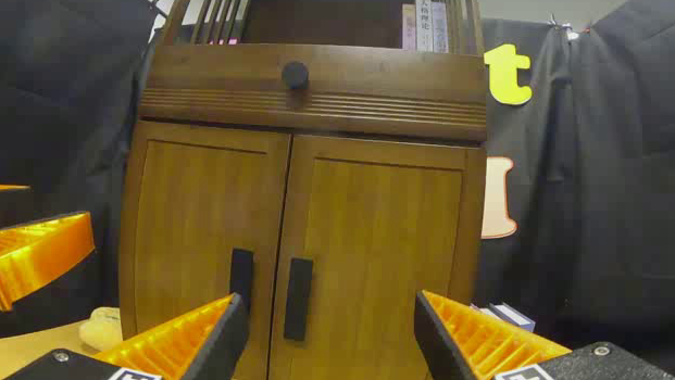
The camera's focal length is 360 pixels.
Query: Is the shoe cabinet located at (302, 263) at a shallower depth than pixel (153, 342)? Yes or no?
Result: no
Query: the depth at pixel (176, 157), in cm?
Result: about 49.1 centimetres
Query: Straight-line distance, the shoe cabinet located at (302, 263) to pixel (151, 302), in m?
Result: about 0.268 metres
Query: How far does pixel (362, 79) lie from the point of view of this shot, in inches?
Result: about 18.3 inches
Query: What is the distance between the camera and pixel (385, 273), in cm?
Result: about 44.8 centimetres
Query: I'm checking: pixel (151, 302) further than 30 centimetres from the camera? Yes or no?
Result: yes
